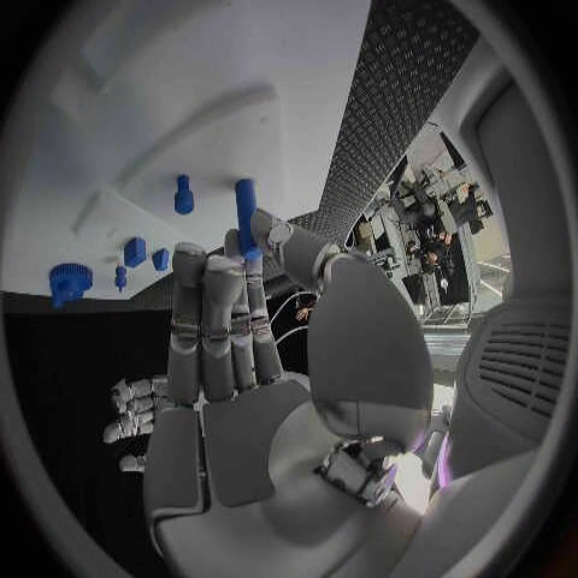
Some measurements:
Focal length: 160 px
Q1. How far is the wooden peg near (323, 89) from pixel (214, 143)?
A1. I don't see any wooden peg in this image.

Q2. Point to a blue peg.
A2. (246, 202)

